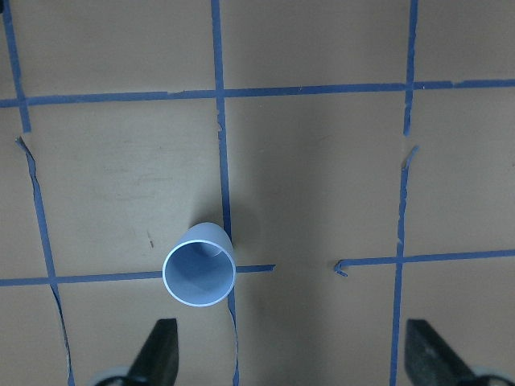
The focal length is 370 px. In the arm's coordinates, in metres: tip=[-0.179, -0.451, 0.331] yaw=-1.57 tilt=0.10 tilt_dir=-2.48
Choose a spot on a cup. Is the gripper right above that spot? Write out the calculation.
Cup: pixel (199, 268)
Where the gripper would land: (255, 189)
Offset right in the picture ≈ -0.075 m
Offset up in the picture ≈ -0.096 m
Picture right, in the arm's axes = (cos(yaw), sin(yaw)) = (cos(-1.57), sin(-1.57)) = (0.001, -1.000)
Picture up, in the arm's axes = (-sin(yaw), cos(yaw)) = (1.000, 0.001)
Move = offset right × picture right + offset up × picture up = -0.075 × (0.001, -1.000) + (-0.096) × (1.000, 0.001) = (-0.096, 0.075) m
Target = tip + move = (-0.179, -0.451) + (-0.096, 0.075) = (-0.275, -0.376) m
Distance to move = √((-0.096)² + 0.075²) = 0.122 m
Lined up (within 0.02 m)? 0.122 ≥ 0.02, so no
